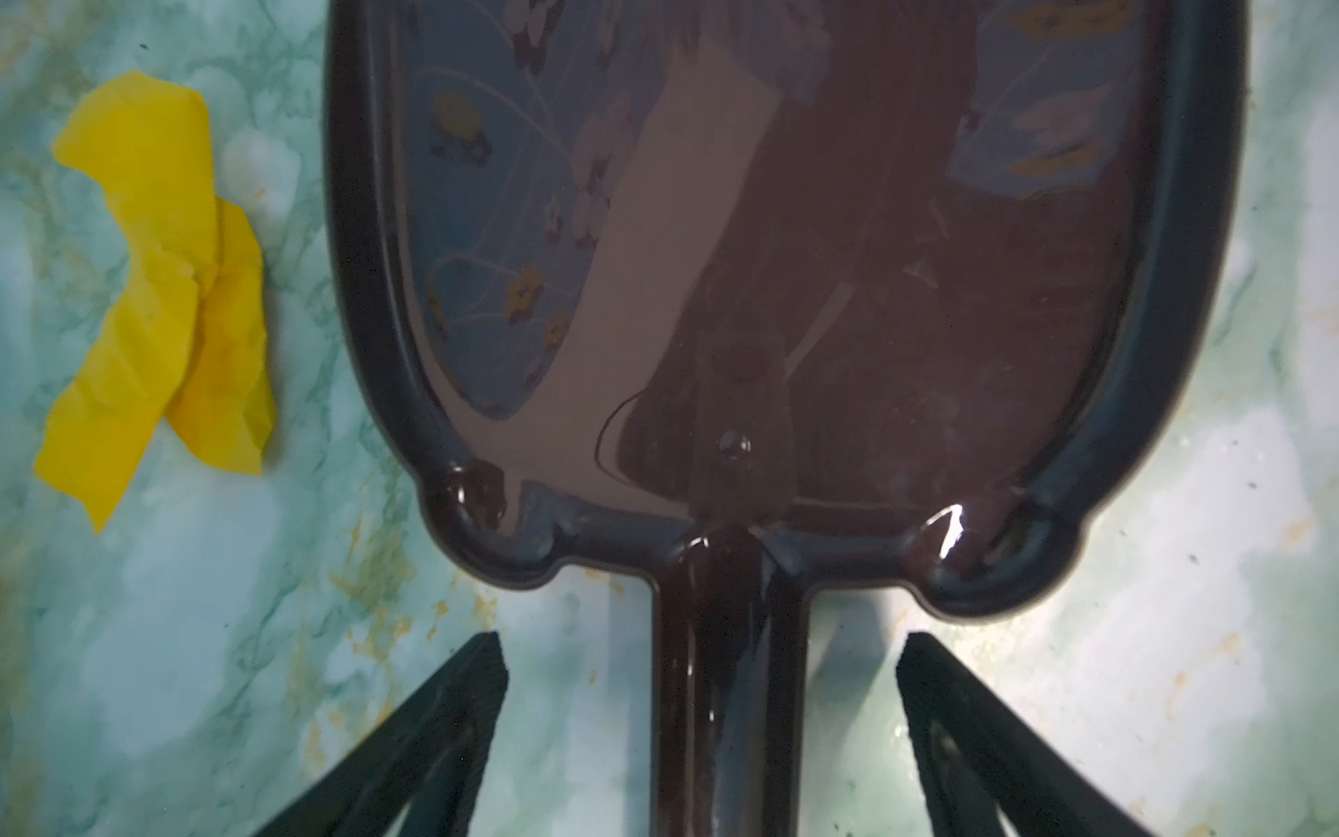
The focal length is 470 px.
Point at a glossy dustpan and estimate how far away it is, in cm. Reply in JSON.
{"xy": [774, 277], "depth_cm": 9.7}
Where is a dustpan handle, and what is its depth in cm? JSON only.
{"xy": [732, 620], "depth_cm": 9.6}
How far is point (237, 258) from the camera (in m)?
0.108
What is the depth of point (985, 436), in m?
0.092
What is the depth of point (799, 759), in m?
0.104
